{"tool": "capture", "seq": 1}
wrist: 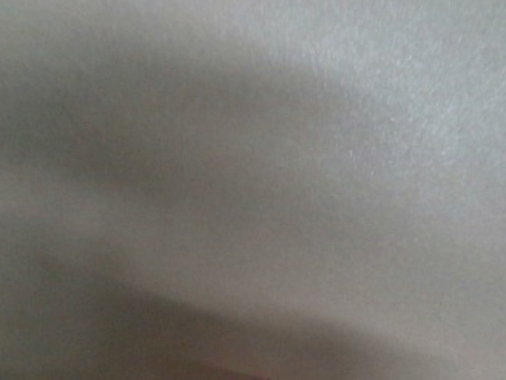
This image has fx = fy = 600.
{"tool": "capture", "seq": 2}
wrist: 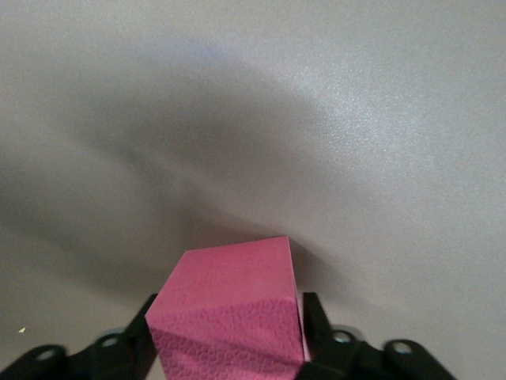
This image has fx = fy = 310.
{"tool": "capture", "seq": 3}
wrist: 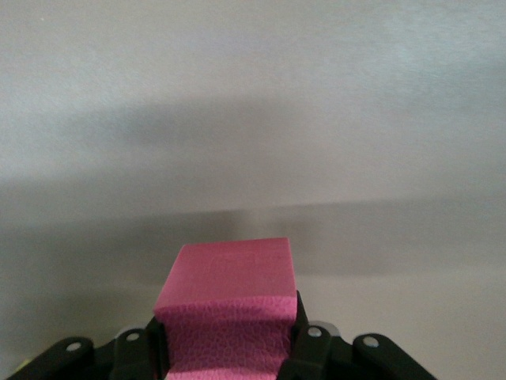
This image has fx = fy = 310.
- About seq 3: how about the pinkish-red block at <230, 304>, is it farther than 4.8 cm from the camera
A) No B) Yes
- B)
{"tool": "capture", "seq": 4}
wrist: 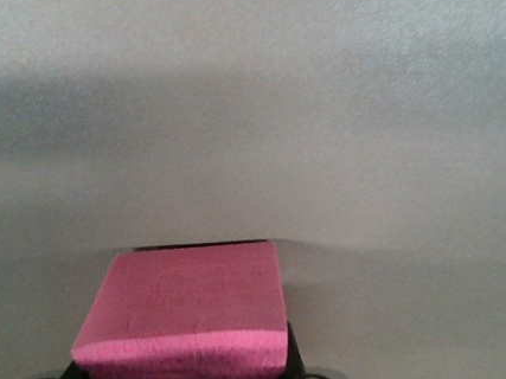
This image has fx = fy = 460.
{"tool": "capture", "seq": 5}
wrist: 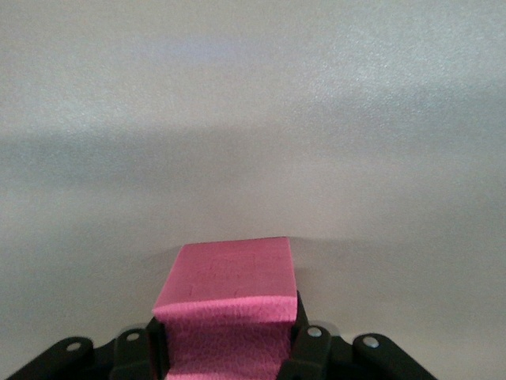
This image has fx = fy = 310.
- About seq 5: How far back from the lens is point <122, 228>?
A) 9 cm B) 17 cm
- B)
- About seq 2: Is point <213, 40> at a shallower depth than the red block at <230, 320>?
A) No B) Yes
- A)
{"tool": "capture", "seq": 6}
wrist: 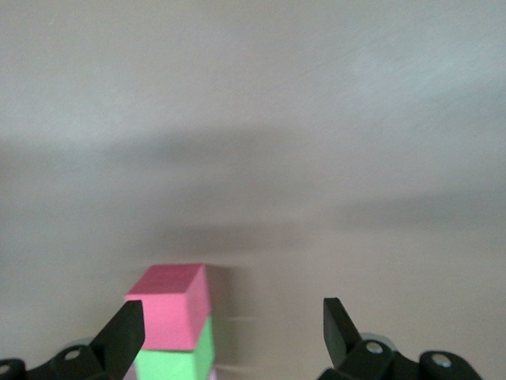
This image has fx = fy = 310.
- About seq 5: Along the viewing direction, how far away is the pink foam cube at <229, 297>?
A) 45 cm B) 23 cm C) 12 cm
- C)
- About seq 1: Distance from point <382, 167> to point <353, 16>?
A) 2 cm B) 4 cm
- B)
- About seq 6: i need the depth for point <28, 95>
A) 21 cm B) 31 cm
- B)
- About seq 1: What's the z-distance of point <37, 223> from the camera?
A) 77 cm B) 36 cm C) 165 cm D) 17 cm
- D)
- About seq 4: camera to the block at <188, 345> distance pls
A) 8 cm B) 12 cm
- B)
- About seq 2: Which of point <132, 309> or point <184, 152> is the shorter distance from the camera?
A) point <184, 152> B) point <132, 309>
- A)
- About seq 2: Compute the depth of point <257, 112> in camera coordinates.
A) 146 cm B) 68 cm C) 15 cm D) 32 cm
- C)
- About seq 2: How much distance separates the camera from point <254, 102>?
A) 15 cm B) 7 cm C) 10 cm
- A)
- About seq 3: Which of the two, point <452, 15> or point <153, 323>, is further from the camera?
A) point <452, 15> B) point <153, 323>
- A)
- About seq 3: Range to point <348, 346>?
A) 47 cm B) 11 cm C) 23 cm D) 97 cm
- B)
